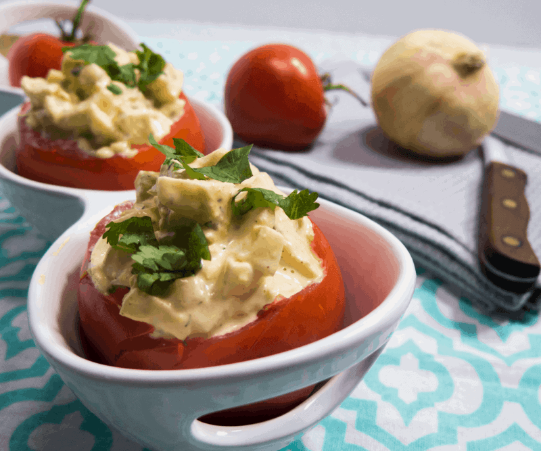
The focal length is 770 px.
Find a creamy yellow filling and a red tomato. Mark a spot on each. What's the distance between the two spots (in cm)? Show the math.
Creamy yellow filling: pixel (232, 248), depth ≈ 23.2 cm
Red tomato: pixel (218, 349), depth ≈ 22.5 cm
Gap in the image plane ≈ 3.0 cm
Depth gap = 23.2 - 22.5 = 0.7 cm
Straight-line distance = √(gap in the image plane² + depth gap²) = √(3.0² + 0.7²) = 3.1 cm
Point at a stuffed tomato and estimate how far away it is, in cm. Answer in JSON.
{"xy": [216, 276], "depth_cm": 22.7}
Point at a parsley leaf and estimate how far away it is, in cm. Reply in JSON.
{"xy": [158, 255], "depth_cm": 22.7}
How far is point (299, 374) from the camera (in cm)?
21.3
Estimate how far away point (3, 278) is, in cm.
35.7
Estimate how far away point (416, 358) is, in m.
0.326
